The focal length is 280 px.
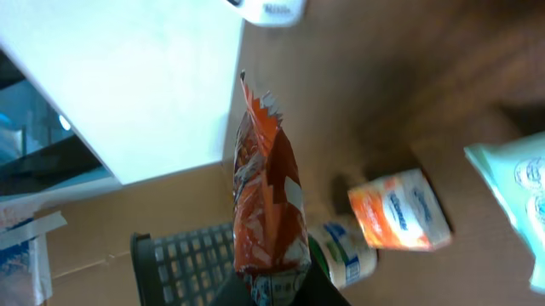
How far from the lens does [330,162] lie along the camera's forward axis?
0.320m

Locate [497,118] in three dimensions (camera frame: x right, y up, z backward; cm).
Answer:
(12.5, 1.8, -15.0)

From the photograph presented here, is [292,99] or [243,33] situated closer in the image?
[292,99]

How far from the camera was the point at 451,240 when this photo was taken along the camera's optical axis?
0.194 m

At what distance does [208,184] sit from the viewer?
0.953 m

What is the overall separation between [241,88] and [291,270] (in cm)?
54.3

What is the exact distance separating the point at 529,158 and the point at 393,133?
0.105 metres

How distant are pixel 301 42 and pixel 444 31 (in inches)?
6.95

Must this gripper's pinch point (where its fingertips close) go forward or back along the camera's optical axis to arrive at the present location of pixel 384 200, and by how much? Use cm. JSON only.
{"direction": "forward", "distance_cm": 10.8}

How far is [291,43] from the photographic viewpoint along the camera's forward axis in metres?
0.343

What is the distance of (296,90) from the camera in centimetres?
35.6

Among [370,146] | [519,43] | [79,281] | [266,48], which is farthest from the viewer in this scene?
[79,281]

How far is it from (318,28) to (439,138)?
16.8cm

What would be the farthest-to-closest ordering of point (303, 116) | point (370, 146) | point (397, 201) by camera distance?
point (303, 116) > point (370, 146) > point (397, 201)

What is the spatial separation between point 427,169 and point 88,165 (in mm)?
926

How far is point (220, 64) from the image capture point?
21.53 inches

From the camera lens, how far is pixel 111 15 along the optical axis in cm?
38.5

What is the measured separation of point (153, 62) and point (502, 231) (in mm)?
516

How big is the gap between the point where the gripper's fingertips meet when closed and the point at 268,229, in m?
0.030

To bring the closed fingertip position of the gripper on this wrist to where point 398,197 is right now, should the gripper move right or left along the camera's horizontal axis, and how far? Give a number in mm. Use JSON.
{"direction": "right", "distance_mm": 90}

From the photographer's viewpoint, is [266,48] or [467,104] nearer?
[467,104]

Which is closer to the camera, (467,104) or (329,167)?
(467,104)

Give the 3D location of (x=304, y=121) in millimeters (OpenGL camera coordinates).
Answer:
(44, 38, -357)

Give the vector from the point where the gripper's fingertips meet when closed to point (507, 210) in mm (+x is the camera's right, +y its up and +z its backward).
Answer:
(112, 7, -34)

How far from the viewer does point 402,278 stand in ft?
0.823

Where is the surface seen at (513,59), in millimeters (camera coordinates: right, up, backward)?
(122, 47, -138)

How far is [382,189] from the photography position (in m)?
0.205
